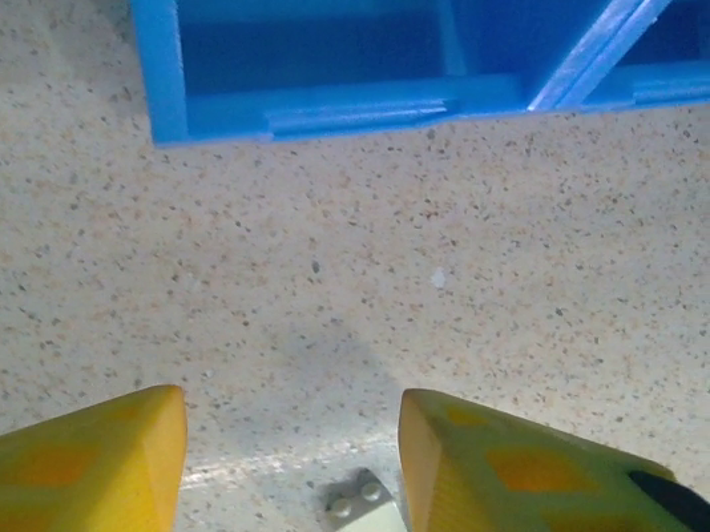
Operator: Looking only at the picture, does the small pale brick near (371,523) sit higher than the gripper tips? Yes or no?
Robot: No.
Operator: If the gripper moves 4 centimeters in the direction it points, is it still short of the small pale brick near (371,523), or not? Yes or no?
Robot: Yes.
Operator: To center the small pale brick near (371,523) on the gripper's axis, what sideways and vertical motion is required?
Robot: Right 1.5 inches, then down 6.3 inches.
